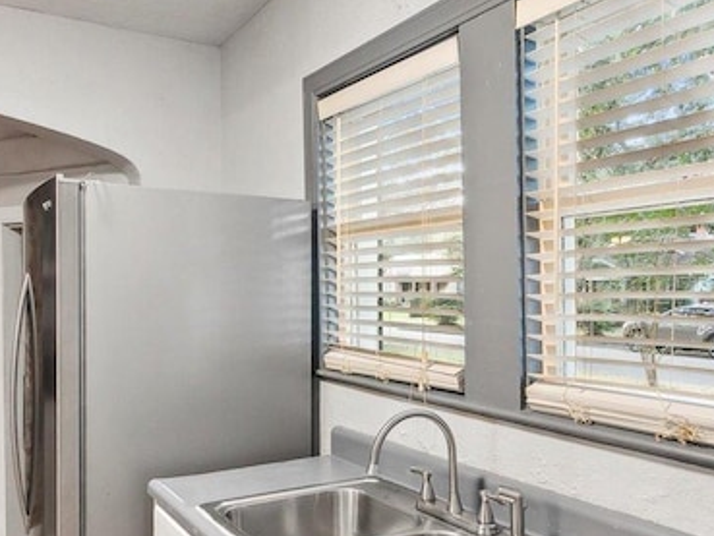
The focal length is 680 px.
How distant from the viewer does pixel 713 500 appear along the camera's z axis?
1217 mm

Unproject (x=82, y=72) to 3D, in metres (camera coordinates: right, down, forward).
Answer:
(-1.15, -0.82, 2.86)

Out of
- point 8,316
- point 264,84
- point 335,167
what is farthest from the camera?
point 8,316

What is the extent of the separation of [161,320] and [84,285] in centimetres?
25

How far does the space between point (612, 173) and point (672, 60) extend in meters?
0.24

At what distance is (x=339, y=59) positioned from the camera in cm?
228

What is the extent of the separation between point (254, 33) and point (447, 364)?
1.73m

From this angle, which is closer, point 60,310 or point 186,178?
point 60,310

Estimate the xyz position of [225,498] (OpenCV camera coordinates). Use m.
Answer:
(-0.35, 0.61, 1.78)

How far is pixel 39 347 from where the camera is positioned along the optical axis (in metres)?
2.07

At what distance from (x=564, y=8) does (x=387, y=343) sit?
1076 millimetres

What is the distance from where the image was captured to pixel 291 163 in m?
2.60

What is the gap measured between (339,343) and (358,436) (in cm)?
34

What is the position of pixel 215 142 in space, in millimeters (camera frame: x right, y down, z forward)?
(-656, -581, 3176)

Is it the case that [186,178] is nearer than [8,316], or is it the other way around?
[186,178]

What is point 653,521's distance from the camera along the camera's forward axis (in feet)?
4.31

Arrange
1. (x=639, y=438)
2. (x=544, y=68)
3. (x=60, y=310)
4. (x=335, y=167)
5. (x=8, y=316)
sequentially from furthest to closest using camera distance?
1. (x=8, y=316)
2. (x=335, y=167)
3. (x=60, y=310)
4. (x=544, y=68)
5. (x=639, y=438)

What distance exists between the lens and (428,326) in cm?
193

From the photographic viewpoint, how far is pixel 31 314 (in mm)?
2196

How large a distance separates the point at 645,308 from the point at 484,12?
819mm

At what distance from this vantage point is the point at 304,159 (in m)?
2.50

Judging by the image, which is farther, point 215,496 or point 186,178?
point 186,178

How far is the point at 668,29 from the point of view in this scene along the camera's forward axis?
130 cm
